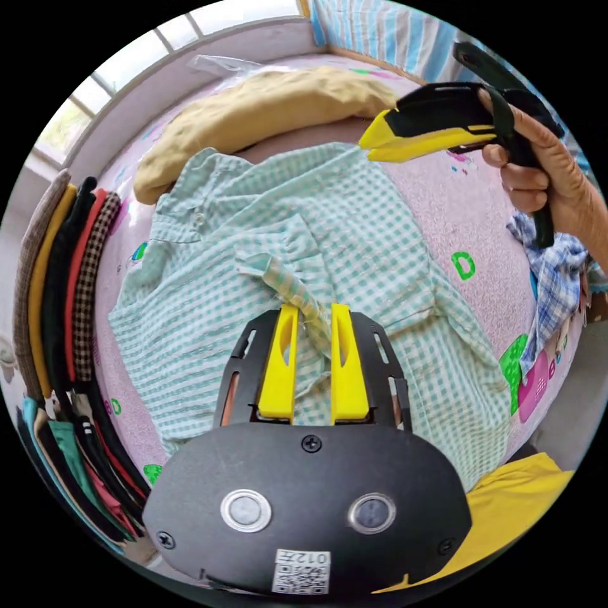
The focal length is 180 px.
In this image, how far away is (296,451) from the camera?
0.144 feet

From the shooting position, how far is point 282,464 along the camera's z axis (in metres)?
0.040

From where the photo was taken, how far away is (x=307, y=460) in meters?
0.042

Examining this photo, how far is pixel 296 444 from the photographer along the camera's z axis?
0.046 m

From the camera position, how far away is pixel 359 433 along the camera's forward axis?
0.048 metres
